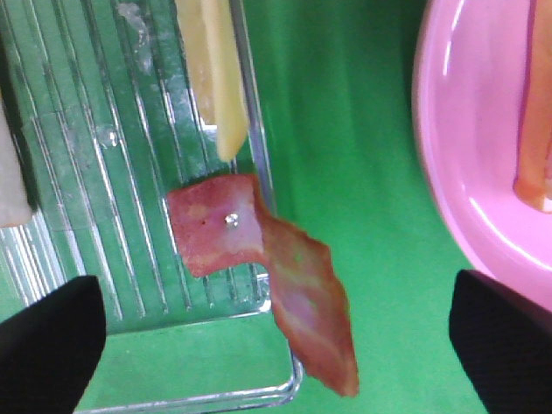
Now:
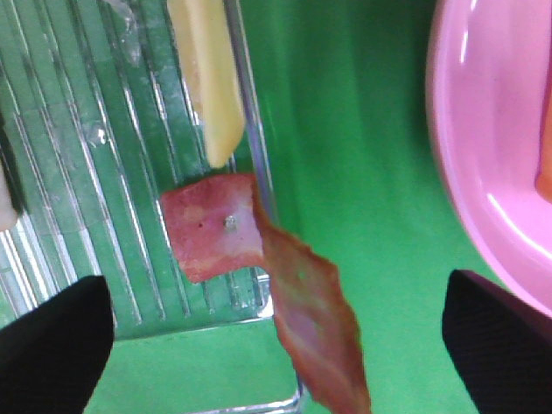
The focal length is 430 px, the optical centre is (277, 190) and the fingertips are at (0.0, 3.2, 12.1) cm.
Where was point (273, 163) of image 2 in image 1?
[273, 164]
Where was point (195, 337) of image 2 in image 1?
[196, 329]
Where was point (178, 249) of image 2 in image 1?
[181, 245]
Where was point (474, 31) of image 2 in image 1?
[457, 47]
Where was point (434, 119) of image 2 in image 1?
[419, 126]
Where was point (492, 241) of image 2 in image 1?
[473, 240]
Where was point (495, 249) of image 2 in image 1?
[476, 247]
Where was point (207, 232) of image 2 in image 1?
[210, 229]
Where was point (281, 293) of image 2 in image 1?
[279, 278]
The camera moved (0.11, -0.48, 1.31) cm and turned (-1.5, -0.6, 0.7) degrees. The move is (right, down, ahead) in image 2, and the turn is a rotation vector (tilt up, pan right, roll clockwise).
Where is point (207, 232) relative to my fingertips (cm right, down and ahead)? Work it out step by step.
Match in image 1: (210, 229)
Lens distortion: small
Corrected for the turn = (210, 229) rotated by (1.5, 0.6, -0.7) degrees = (215, 218)
Parallax in y = 218 - 232 = -14 px
Pixels from centre = 218 - 190 = 28 px
Depth = (focal length * move down - pixels from centre * move ahead) / parallax = (430 * (-0.48) - 28 * 1.31) / (-14) = (-206.4 - 36.68) / (-14) = -243.08 / (-14) = 17.4 cm
Right of the camera = (x - centre x) * depth / focal length = (207 - 277) * 17.4 / 430 = -2.8 cm
Down from the camera = (y - centre y) * depth / focal length = (232 - 190) * 17.4 / 430 = 1.7 cm
From the fingertips = (right, down, depth) - fingertips = (-2.8, 1.7, 17.4) - (0.0, 3.2, 12.1) = (-2.8, -1.5, 5.3) cm
Between the fingers? no
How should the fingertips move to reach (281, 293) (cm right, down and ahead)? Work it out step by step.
Match in image 1: (279, 278)
Lens distortion: small
Corrected for the turn = (279, 278) rotated by (1.5, 0.6, -0.7) degrees = (284, 266)
Parallax in y = 266 - 293 = -27 px
Pixels from centre = 266 - 190 = 76 px
Depth = (focal length * move down - pixels from centre * move ahead) / parallax = (430 * (-0.48) - 76 * 1.31) / (-27) = (-206.4 - 99.56) / (-27) = -305.96 / (-27) = 11.3 cm
Right of the camera = (x - centre x) * depth / focal length = (281 - 277) * 11.3 / 430 = 0.1 cm
Down from the camera = (y - centre y) * depth / focal length = (293 - 190) * 11.3 / 430 = 2.7 cm
From the fingertips = (right, down, depth) - fingertips = (0.1, 2.7, 11.3) - (0.0, 3.2, 12.1) = (0.1, -0.5, -0.8) cm
Between the fingers? yes
